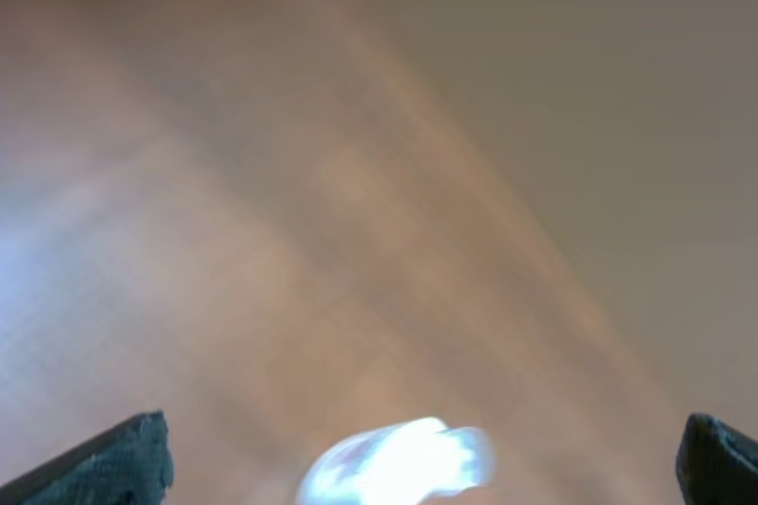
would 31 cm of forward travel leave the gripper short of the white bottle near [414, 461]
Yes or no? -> No.
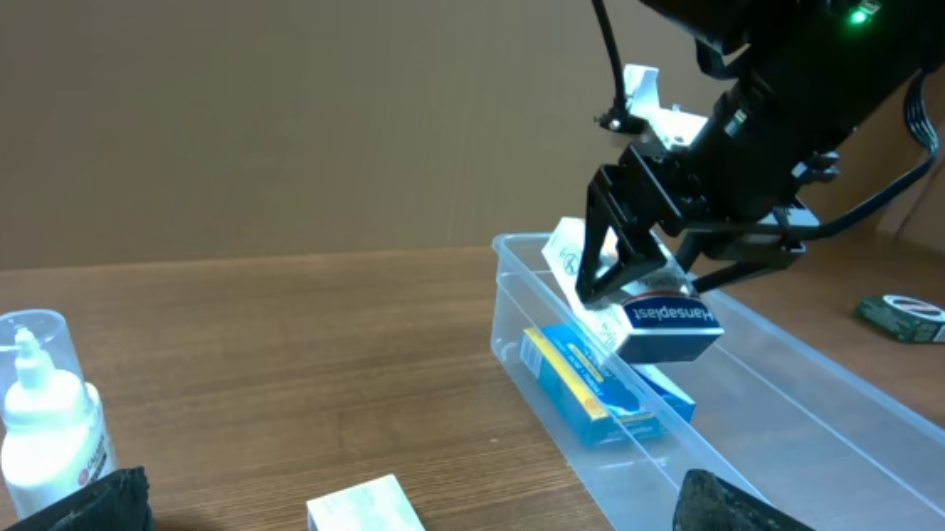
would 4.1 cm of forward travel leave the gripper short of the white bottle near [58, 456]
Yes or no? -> Yes.
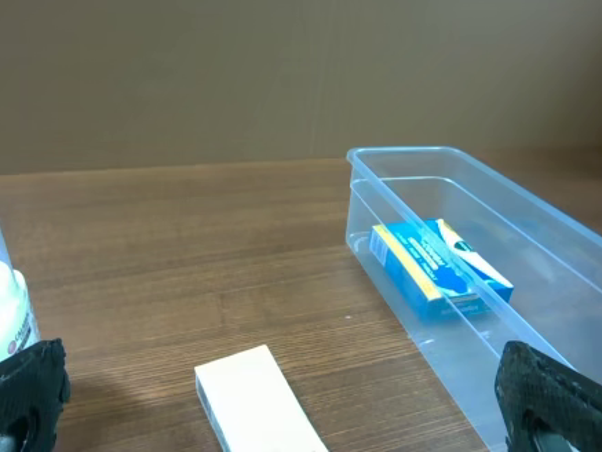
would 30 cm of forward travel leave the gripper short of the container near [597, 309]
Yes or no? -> No.
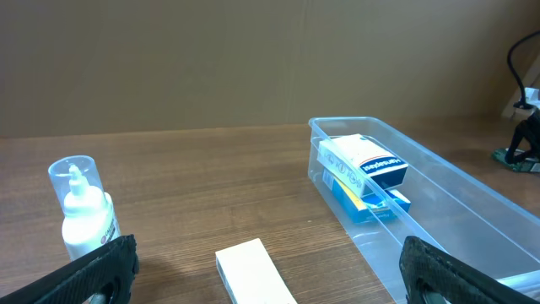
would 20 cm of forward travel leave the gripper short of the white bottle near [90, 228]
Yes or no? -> No.
